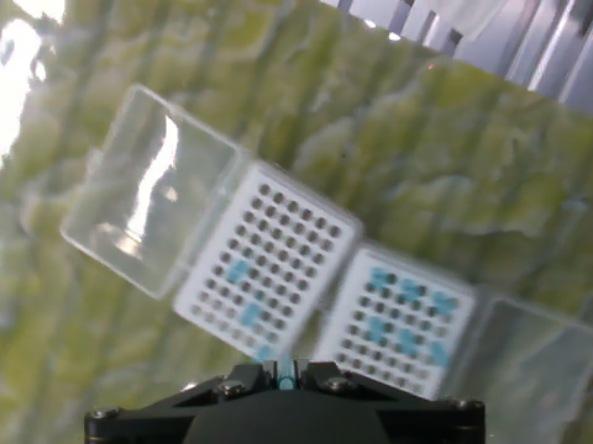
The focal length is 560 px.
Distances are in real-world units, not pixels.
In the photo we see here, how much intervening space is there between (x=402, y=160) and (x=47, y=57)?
0.885 feet

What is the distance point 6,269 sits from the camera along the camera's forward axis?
43.8cm

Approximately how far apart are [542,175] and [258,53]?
22.2cm

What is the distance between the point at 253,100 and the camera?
40.5 cm

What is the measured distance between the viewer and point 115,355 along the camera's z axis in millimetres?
444

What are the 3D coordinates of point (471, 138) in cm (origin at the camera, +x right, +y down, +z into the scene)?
(12.5, -6.0, 40.0)

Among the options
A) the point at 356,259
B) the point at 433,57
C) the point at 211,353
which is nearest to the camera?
the point at 356,259

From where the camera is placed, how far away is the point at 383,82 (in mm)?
398

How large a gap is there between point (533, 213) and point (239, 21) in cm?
25.3

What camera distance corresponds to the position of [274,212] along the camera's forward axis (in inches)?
14.22

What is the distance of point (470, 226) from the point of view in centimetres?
40.9

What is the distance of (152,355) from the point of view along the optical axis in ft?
1.45

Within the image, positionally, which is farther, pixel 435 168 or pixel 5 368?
pixel 5 368

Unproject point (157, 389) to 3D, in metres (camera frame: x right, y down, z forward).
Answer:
(-0.110, 0.133, 0.446)

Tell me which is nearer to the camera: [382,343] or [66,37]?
[382,343]

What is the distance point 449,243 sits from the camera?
0.41 meters

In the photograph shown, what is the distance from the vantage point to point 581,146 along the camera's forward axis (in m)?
0.40

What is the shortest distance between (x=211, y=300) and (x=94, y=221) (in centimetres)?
12.3

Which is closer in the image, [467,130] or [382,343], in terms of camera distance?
[382,343]

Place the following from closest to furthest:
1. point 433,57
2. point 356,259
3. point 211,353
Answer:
point 356,259, point 433,57, point 211,353

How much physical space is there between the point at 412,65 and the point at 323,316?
191mm

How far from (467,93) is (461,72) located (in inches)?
0.60

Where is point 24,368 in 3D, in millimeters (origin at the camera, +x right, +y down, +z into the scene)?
(-218, 117, 451)
